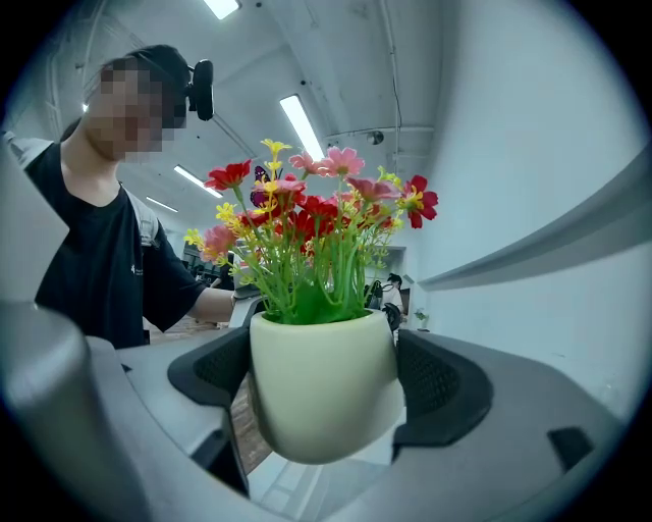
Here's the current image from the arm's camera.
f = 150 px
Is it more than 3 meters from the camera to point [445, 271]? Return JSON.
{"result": false}
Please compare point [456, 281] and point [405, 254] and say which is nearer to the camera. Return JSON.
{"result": "point [456, 281]"}
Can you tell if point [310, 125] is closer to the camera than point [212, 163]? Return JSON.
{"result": true}
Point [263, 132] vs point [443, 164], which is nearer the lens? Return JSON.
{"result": "point [443, 164]"}
